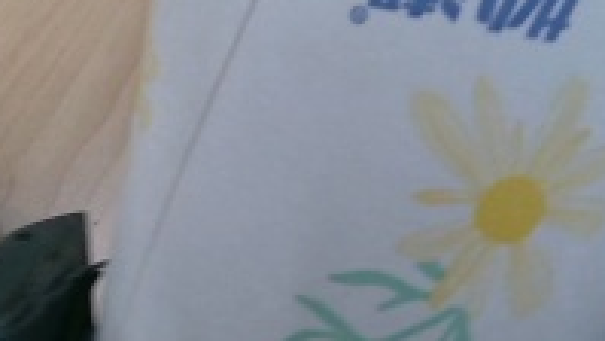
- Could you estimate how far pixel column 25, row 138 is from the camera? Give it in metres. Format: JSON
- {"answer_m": 0.242}
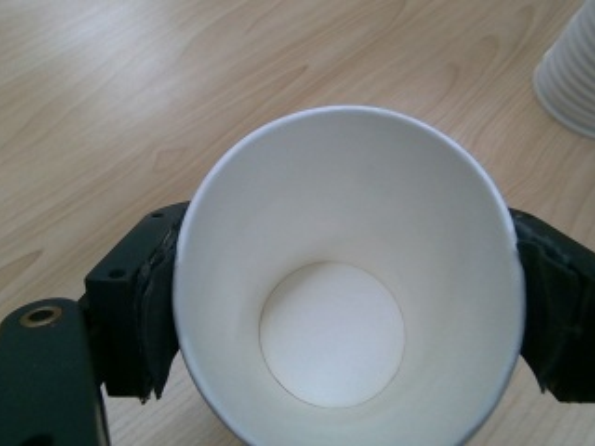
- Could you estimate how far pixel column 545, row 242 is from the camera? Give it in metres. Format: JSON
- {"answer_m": 0.077}
